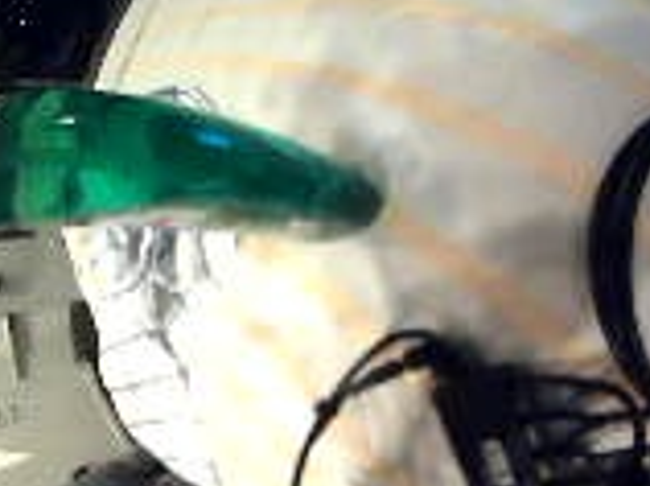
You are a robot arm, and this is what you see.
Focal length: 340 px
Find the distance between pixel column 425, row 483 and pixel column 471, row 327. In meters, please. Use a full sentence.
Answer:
The distance separating pixel column 425, row 483 and pixel column 471, row 327 is roughly 0.101 meters.
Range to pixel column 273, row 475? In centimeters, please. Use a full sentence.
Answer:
From the viewpoint of this photo, pixel column 273, row 475 is 23.5 centimeters away.
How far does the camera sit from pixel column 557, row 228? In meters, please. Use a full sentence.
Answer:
The camera is separated from pixel column 557, row 228 by 0.126 meters.
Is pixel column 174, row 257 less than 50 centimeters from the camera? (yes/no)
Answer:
yes
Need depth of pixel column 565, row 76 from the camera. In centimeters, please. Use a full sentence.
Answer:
The depth of pixel column 565, row 76 is 12.3 centimeters.
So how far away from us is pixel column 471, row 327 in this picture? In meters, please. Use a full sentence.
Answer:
From the lens, pixel column 471, row 327 is about 0.150 meters away.
